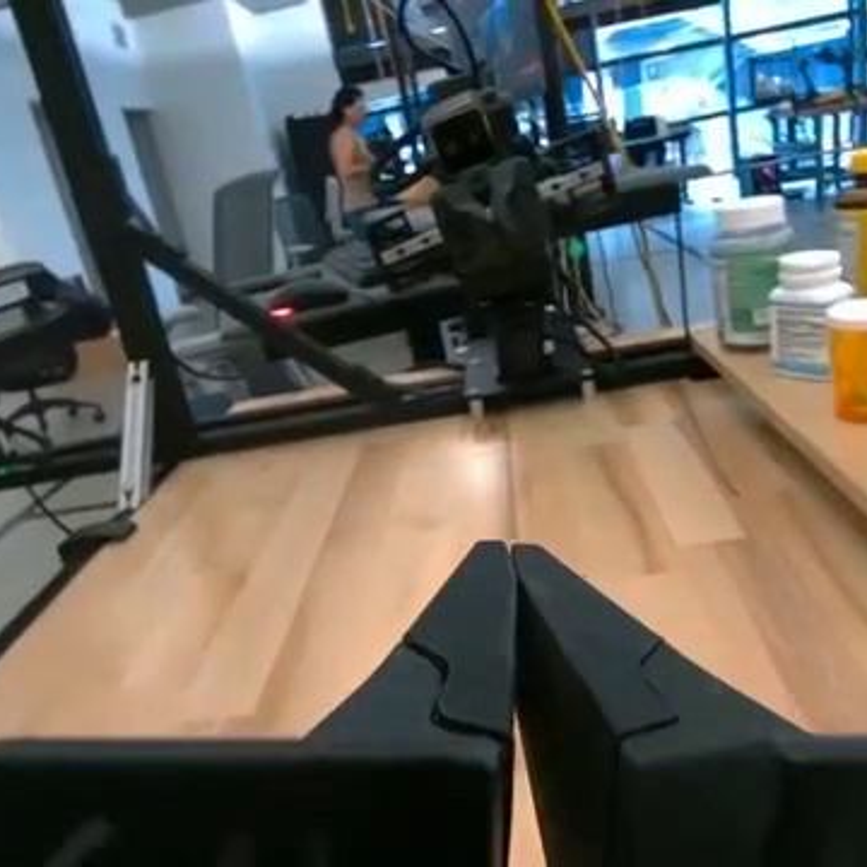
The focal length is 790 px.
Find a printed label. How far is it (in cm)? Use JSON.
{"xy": [745, 275], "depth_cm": 61.0}
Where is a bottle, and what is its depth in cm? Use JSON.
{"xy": [810, 290], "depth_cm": 53.0}
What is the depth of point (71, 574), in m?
0.59
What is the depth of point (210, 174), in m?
4.40
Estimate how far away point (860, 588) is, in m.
0.40
